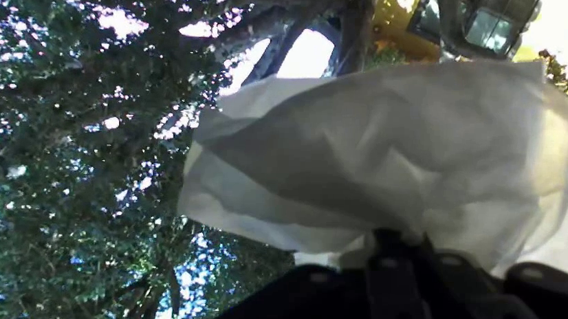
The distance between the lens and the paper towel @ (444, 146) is 0.130 metres.
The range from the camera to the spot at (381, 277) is 0.116 metres.
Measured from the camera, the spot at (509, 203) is 0.131 metres away.
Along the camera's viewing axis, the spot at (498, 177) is 0.130 metres out.
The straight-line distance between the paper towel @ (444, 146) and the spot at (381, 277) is 0.039 metres.
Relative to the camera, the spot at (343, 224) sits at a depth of 0.144 metres.
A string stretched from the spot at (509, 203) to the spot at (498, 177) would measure 0.008 metres.
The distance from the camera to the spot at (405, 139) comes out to 0.132 metres.
